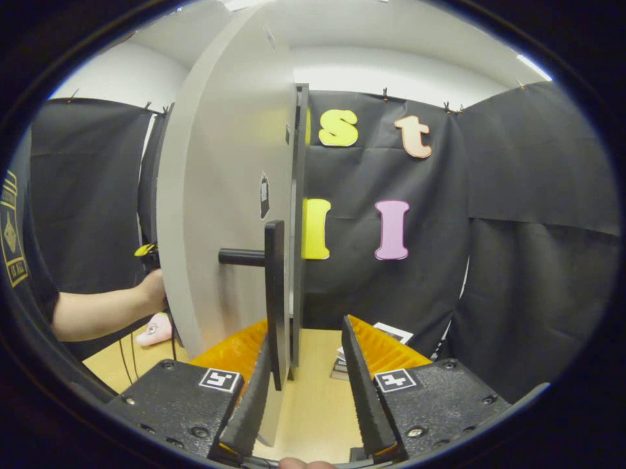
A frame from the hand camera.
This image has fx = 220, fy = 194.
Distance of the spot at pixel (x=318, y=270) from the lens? 87.7 centimetres
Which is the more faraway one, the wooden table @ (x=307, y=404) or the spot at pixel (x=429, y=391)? the wooden table @ (x=307, y=404)
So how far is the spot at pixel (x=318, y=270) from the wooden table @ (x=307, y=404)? 58.8 centimetres
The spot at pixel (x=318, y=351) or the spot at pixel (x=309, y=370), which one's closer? the spot at pixel (x=309, y=370)
